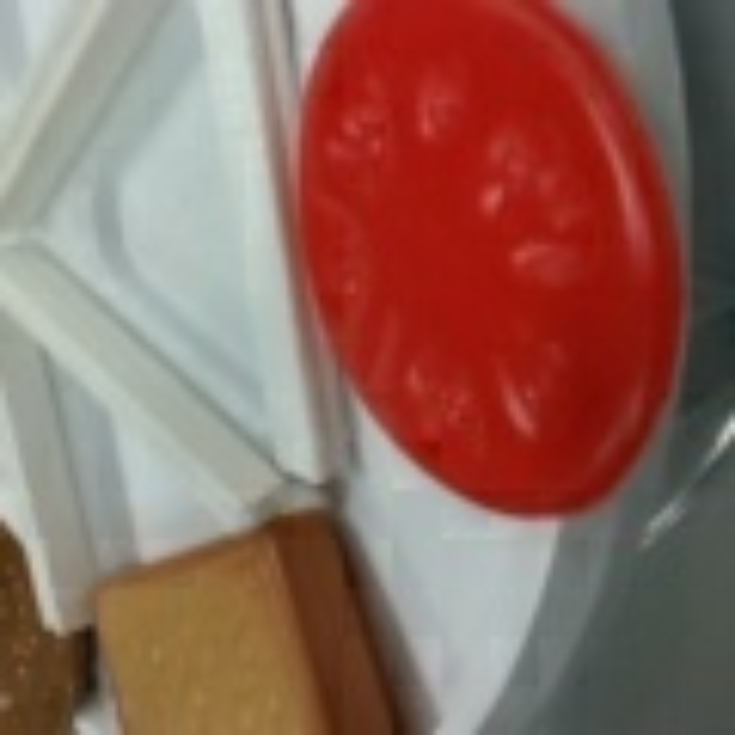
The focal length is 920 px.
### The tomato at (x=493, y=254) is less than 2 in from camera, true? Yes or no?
No.

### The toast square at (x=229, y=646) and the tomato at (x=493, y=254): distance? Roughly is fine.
Roughly 4 in.

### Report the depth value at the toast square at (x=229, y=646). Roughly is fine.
Roughly 7 in.

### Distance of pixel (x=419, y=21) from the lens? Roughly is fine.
Roughly 4 in.

